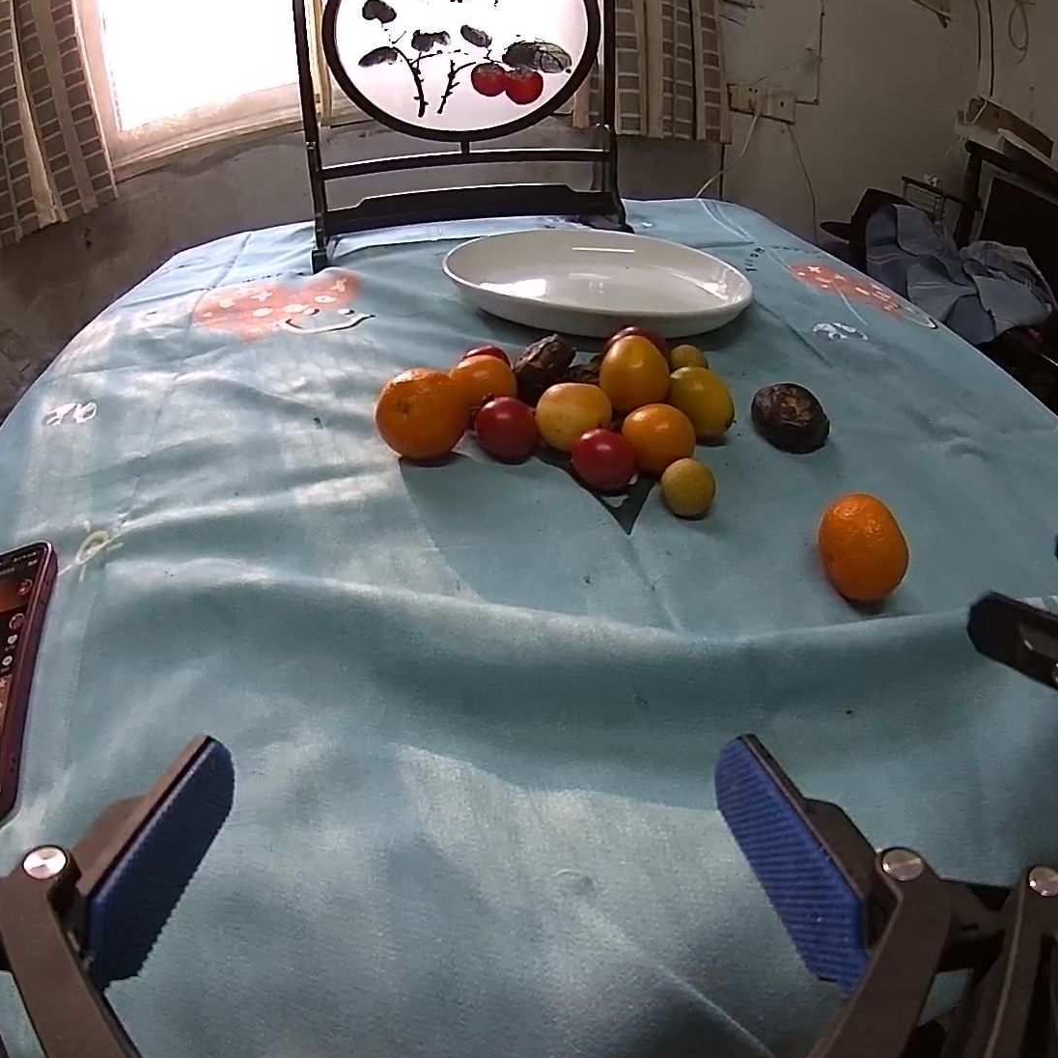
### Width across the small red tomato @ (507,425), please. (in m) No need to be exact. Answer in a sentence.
To grasp the small red tomato @ (507,425), the gripper must open about 0.03 metres.

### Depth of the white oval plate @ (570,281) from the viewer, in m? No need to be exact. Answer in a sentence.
The distance from the camera to the white oval plate @ (570,281) is 0.51 metres.

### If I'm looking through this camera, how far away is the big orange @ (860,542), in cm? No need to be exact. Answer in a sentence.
The camera sees the big orange @ (860,542) at a depth of 20 centimetres.

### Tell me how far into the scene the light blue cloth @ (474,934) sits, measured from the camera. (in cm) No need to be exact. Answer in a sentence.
The light blue cloth @ (474,934) has a depth from the camera of 13 centimetres.

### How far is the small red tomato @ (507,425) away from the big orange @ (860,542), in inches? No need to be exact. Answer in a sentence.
Measured point to point, the small red tomato @ (507,425) and the big orange @ (860,542) are 7 inches apart.

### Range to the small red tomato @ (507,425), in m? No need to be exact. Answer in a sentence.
The range from the camera to the small red tomato @ (507,425) is 0.28 metres.

